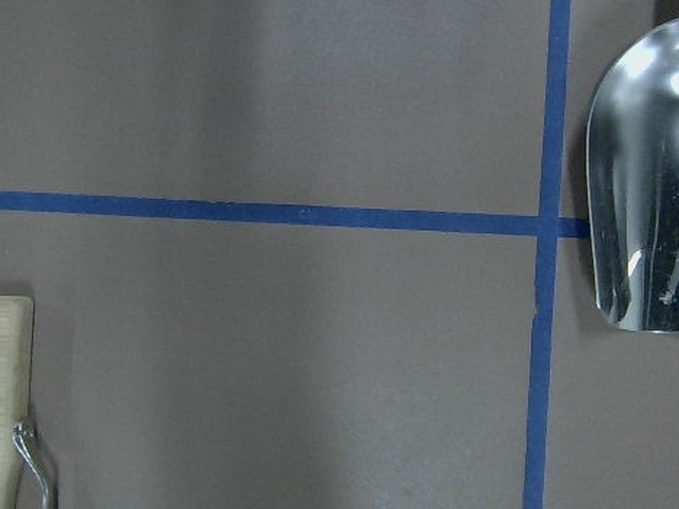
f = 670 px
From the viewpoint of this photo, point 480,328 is 13 in away.
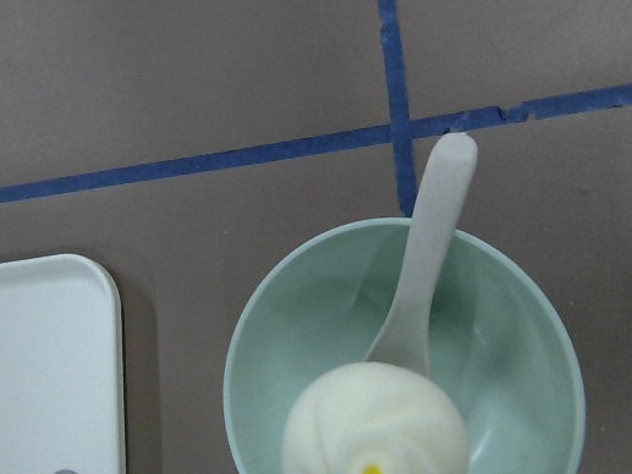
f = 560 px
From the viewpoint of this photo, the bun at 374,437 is 6 in away.
